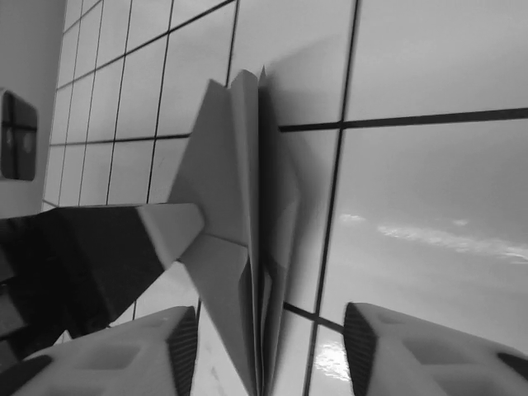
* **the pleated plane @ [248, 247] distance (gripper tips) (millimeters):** 84
